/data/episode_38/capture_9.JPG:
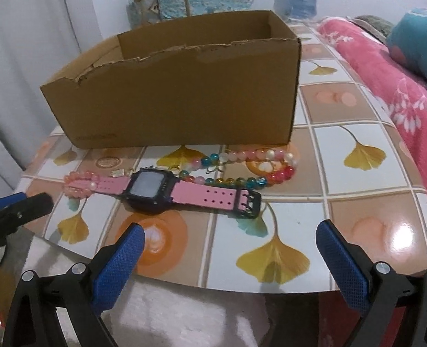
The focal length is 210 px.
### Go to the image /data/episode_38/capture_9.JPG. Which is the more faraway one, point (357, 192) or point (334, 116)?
point (334, 116)

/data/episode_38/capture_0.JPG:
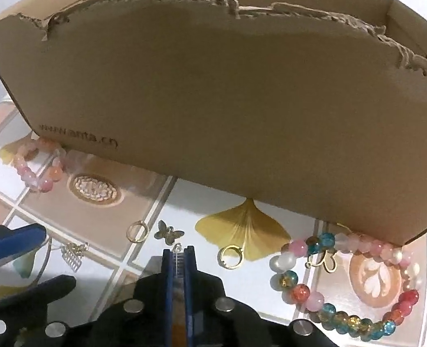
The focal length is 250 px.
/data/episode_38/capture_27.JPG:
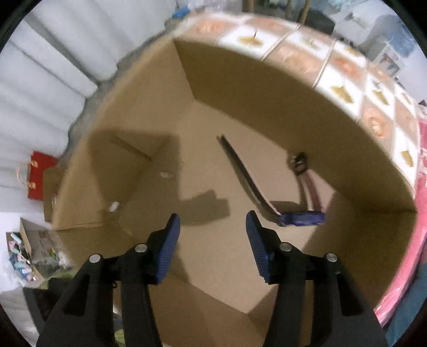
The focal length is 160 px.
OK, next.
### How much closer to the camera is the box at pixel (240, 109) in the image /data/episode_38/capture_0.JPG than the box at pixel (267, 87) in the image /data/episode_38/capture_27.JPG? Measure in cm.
2 cm

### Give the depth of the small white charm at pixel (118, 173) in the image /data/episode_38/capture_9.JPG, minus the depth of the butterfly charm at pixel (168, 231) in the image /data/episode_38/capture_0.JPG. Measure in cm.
9 cm

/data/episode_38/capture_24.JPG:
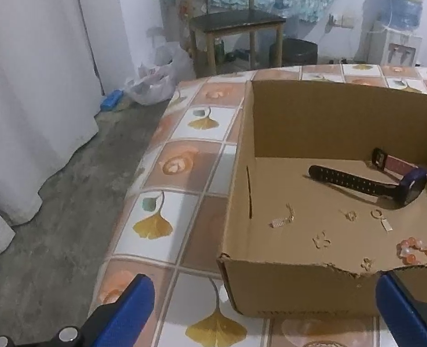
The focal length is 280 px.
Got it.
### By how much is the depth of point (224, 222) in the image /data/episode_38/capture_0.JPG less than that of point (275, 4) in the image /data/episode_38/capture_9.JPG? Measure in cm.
122 cm

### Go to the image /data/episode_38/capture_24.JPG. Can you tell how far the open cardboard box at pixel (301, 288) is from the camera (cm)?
16 cm

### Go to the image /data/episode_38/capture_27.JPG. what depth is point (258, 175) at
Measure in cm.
19 cm

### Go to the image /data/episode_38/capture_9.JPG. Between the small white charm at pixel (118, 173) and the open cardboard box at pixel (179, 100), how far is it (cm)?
11 cm

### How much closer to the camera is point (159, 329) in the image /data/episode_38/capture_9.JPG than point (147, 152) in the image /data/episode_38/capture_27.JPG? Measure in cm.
6 cm

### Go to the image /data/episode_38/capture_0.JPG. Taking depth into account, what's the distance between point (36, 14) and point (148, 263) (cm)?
20 cm

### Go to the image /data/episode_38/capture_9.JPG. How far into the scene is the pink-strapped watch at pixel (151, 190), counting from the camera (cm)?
18 cm

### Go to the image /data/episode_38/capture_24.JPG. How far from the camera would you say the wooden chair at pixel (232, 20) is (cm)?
119 cm

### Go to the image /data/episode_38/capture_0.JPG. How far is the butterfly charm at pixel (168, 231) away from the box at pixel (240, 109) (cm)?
8 cm

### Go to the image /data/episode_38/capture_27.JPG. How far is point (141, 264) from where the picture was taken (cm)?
7 cm

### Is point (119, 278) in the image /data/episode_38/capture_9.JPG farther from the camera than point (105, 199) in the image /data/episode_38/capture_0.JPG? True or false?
false

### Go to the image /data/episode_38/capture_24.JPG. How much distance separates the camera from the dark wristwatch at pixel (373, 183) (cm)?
27 cm

